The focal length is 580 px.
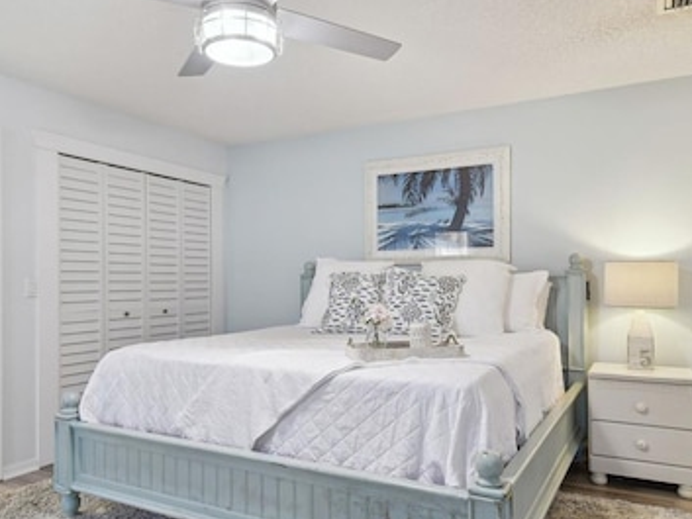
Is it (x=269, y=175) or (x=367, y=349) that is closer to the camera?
(x=367, y=349)

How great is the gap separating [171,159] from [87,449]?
2533 mm

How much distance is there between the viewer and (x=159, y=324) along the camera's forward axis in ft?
14.4

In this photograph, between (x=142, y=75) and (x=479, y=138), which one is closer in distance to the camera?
(x=142, y=75)

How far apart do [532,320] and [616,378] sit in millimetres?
543

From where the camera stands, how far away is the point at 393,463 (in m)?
1.95

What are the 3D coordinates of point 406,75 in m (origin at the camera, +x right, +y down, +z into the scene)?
(0.35, -1.05, 3.45)

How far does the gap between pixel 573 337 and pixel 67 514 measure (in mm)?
2935

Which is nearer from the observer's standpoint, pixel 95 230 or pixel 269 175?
pixel 95 230

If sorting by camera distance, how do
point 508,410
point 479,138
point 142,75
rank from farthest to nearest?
point 479,138 → point 142,75 → point 508,410

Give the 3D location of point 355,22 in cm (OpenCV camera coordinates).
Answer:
(4, -108, 274)

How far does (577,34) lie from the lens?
2.94m

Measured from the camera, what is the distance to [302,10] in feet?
8.63

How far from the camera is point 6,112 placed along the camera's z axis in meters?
3.39

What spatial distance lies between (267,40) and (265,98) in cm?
193

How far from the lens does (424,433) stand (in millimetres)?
1923

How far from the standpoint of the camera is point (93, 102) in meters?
3.89

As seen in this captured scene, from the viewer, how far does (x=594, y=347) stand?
3709mm

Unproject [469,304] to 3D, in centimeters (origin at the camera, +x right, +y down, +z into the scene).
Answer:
(72, 27, 344)

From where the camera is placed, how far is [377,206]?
4.43m

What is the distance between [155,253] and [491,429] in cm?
320

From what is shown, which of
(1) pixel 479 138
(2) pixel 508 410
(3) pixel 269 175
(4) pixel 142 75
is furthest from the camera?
(3) pixel 269 175

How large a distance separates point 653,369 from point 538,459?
149cm
